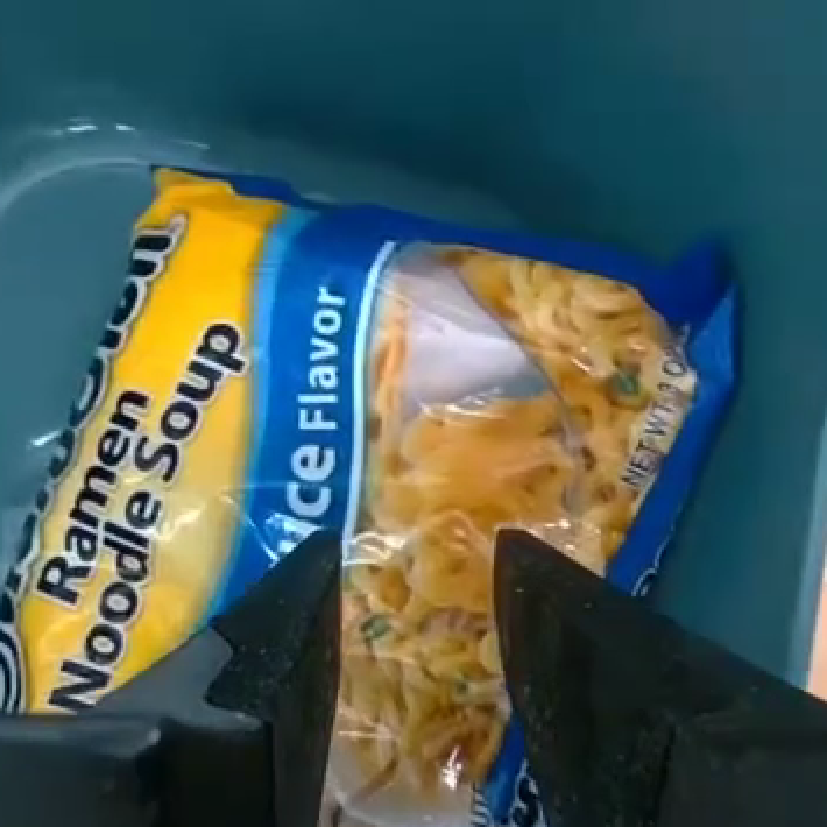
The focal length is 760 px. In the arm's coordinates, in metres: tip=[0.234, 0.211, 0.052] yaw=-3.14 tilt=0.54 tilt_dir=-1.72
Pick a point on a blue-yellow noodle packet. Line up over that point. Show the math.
Blue-yellow noodle packet: at (385, 443)
Where the gripper would land: (390, 561)
Offset right in the image ≈ -0.001 m
Offset up in the image ≈ 0.021 m
Image right, in the arm's axes = (cos(yaw), sin(yaw)) = (cos(-3.14), sin(-3.14)) = (-1.000, -0.002)
Image up, in the arm's axes = (-sin(yaw), cos(yaw)) = (0.002, -1.000)
Move = offset right × image right + offset up × image up = -0.001 × (-1.000, -0.002) + 0.021 × (0.002, -1.000) = (0.001, -0.021) m
New position = tip + move = (0.234, 0.211) + (0.001, -0.021) = (0.235, 0.190) m
Distance to move = √(0.001² + (-0.021)²) = 0.021 m
Lined up before moving (within 0.02 m)? 0.021 ≥ 0.02, so no
